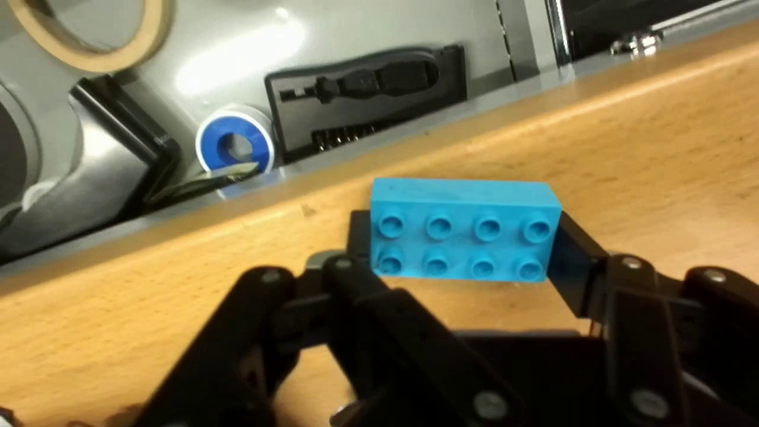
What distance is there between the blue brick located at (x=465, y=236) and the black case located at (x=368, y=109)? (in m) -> Approx. 0.153 metres.
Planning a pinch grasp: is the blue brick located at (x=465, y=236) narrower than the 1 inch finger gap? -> No.
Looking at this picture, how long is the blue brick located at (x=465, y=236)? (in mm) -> Approx. 64 millimetres.
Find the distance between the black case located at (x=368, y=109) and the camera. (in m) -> Approx. 0.280 metres.
